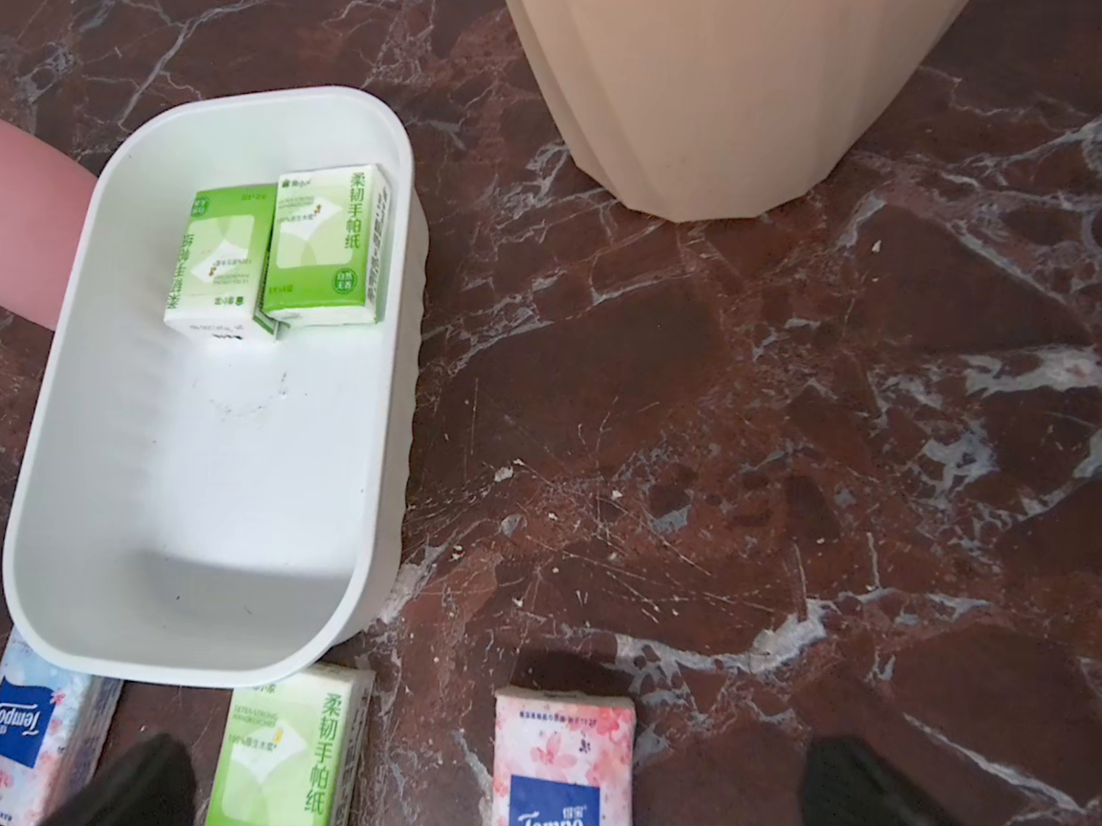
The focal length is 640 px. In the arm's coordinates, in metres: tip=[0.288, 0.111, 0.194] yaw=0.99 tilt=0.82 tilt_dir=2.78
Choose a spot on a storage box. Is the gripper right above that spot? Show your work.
Storage box: at (196, 510)
Spot straight below the gripper: (597, 674)
Error right in the image ≈ -0.198 m
Error up in the image ≈ 0.068 m
Image right, in the arm's axes = (cos(yaw), sin(yaw)) = (cos(0.99), sin(0.99)) = (0.549, 0.836)
Image up, in the arm's axes = (-sin(yaw), cos(yaw)) = (-0.836, 0.549)
Move = error right * image right + error up * image up = -0.198 * (0.549, 0.836) + 0.068 * (-0.836, 0.549) = (-0.166, -0.128) m
Goal = tip + move = (0.288, 0.111) + (-0.166, -0.128) = (0.122, -0.017) m
Distance to move = sqrt((-0.166)^2 + (-0.128)^2) = 0.210 m
Lined up (within 0.02 m)? 0.210 >= 0.02, so no
